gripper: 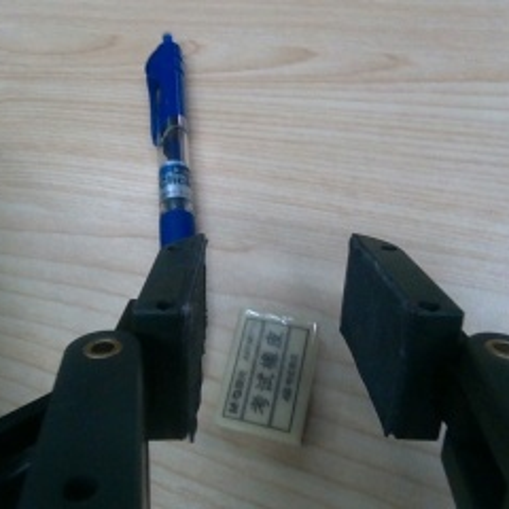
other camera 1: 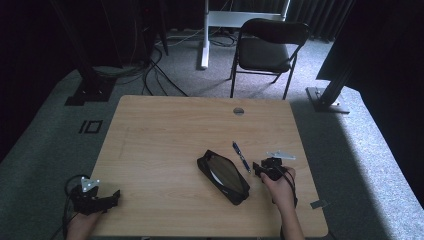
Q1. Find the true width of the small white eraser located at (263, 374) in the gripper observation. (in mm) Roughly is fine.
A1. roughly 23 millimetres

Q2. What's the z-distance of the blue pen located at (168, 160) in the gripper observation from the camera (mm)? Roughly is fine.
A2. 163 millimetres from the camera.

